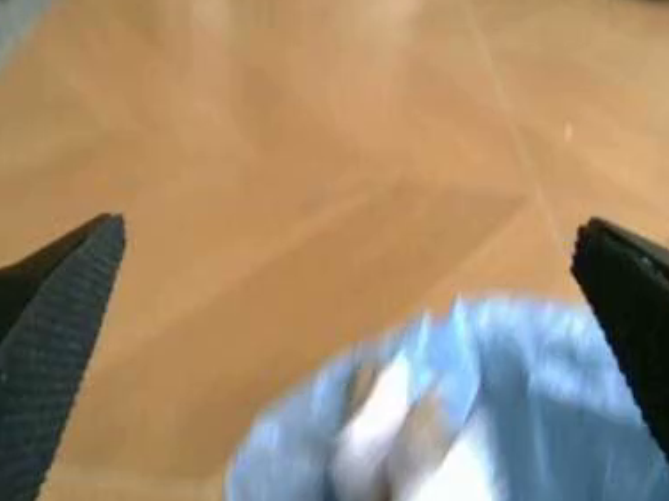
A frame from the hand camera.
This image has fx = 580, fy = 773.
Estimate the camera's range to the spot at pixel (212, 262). The spot at pixel (212, 262) sits about 64.5 centimeters away.
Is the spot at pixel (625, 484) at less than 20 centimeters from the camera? No
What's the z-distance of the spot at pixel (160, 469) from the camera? About 48.2 centimeters.
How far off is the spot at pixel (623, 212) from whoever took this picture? The depth is 83.3 centimeters.
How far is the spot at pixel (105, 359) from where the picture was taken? 54.0 centimeters or so.
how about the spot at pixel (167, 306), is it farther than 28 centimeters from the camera Yes
